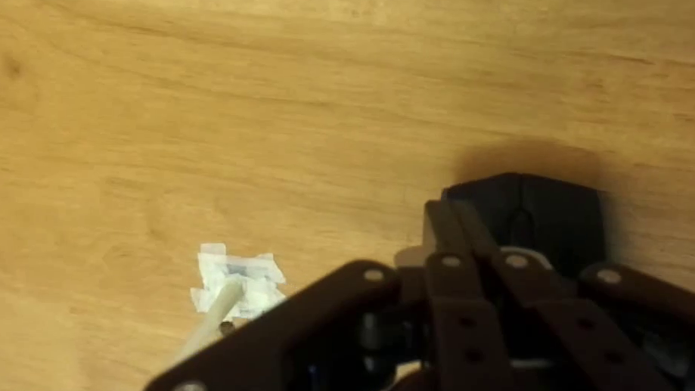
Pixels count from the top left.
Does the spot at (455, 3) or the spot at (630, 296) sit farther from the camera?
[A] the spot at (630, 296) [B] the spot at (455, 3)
B
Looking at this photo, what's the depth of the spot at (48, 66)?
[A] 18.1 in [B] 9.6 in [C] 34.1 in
B
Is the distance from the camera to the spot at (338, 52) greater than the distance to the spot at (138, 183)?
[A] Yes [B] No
B
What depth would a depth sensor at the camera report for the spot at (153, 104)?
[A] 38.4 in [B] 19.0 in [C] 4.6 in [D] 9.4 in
D
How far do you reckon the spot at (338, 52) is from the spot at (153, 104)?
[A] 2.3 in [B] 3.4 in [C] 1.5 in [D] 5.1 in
B
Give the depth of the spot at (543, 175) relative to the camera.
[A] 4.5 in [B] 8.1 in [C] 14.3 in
B
